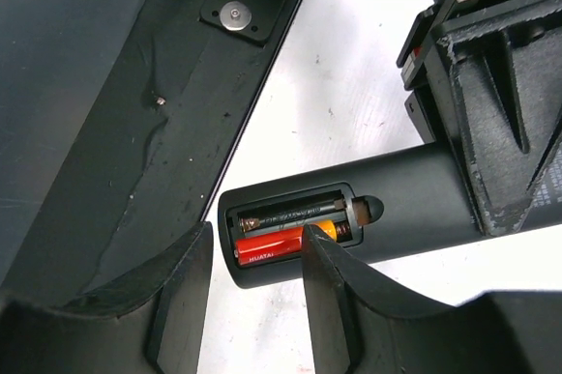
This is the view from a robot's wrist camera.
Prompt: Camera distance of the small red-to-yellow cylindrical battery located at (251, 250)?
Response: about 0.159 meters

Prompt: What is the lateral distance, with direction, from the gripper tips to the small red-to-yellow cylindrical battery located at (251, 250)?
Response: 0.002 meters left

